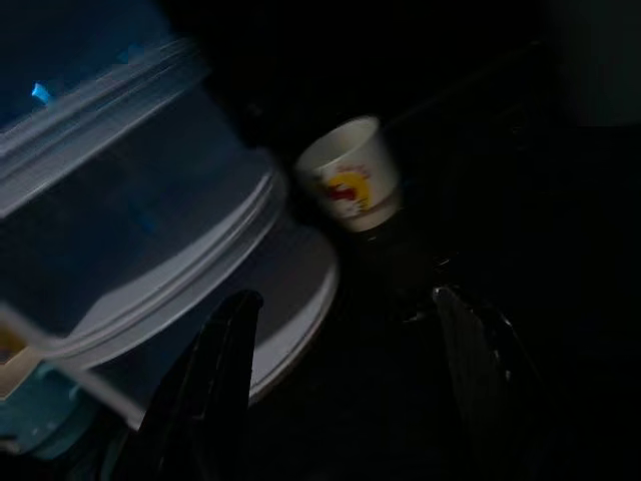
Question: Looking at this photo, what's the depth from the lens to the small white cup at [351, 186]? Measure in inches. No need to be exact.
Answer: 15 in.

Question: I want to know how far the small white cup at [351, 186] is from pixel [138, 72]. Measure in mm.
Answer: 202 mm.

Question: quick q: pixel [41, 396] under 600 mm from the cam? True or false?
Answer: True.

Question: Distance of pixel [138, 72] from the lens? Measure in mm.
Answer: 229 mm.

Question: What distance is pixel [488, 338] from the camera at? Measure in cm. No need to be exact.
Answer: 8 cm.

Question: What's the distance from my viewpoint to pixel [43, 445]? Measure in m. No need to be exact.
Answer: 0.36 m.

